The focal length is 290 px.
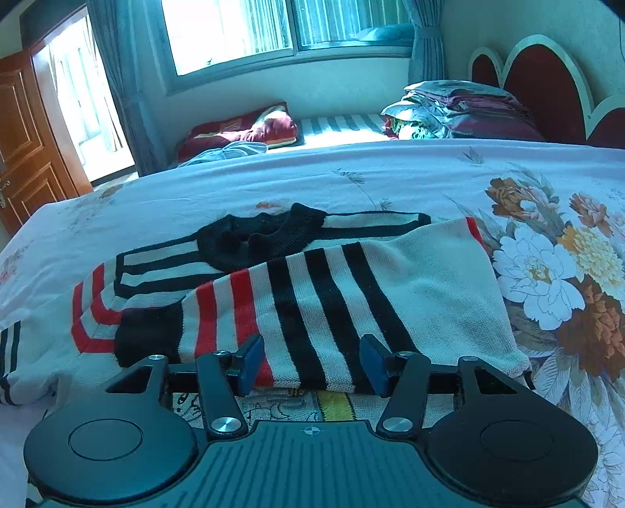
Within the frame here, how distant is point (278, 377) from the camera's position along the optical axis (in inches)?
7.84

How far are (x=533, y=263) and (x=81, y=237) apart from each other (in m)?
0.70

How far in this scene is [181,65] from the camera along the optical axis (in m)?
1.48

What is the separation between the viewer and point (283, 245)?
1.034 feet

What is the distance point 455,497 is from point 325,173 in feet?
1.46

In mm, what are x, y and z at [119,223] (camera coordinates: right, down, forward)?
(-336, -81, 423)

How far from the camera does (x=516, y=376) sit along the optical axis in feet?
0.56

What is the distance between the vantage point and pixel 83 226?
0.44 metres

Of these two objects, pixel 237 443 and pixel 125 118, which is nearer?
pixel 237 443

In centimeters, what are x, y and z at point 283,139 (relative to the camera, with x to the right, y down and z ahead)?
(-14.3, -62.8, 130.6)

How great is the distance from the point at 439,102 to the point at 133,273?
1.15 meters

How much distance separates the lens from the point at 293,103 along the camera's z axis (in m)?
1.63

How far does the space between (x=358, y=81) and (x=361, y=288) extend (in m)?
1.79

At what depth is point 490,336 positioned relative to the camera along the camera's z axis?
0.646ft

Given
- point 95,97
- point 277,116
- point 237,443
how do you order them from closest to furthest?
point 237,443 → point 277,116 → point 95,97

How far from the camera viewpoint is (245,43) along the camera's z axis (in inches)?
57.57

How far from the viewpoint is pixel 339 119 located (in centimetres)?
158.7

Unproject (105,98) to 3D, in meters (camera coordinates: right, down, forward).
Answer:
(-2.631, -2.173, 2.508)

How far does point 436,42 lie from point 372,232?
5.915 ft

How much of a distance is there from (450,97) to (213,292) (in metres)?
1.08

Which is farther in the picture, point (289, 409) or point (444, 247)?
point (444, 247)

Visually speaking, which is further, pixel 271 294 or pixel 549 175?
pixel 549 175

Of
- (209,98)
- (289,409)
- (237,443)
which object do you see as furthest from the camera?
(209,98)
